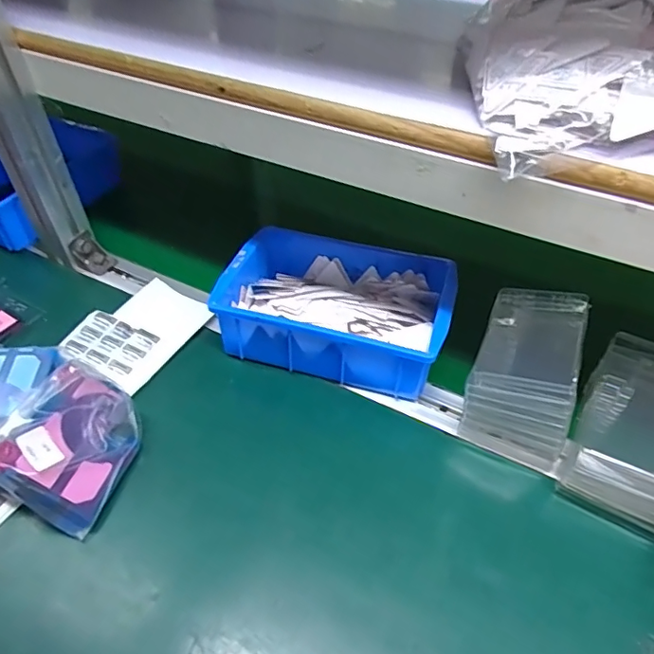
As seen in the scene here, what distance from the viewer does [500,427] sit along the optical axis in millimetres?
408

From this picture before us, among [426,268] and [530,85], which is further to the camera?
[426,268]

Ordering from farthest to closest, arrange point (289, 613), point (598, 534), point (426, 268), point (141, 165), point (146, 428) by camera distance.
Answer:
1. point (141, 165)
2. point (426, 268)
3. point (146, 428)
4. point (598, 534)
5. point (289, 613)

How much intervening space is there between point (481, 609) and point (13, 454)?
32.2cm

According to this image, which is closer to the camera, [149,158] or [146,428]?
[146,428]

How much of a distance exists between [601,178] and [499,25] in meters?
0.123

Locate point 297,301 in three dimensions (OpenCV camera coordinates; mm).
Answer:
(-27, -23, 482)

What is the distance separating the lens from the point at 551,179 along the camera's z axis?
0.296 meters

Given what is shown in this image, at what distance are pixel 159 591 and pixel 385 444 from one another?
0.194 metres

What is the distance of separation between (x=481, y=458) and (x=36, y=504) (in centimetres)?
32.7

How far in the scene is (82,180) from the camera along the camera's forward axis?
562mm

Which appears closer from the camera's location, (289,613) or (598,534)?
(289,613)

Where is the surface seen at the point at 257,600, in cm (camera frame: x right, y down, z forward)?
(-4.5, 17.7, 34.3)

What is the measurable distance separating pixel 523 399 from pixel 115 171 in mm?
567

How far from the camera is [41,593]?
0.343 m

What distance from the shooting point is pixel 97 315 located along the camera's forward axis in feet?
1.679

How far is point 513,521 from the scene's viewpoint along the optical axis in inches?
14.96

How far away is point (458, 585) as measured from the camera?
1.146 ft

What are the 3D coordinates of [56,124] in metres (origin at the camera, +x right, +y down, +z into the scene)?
(-0.254, -0.190, 0.497)

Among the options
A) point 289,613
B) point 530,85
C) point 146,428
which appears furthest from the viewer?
point 146,428

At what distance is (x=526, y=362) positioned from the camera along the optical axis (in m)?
0.462

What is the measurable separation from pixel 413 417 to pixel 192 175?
1.789 ft

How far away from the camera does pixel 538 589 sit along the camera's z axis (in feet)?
1.135
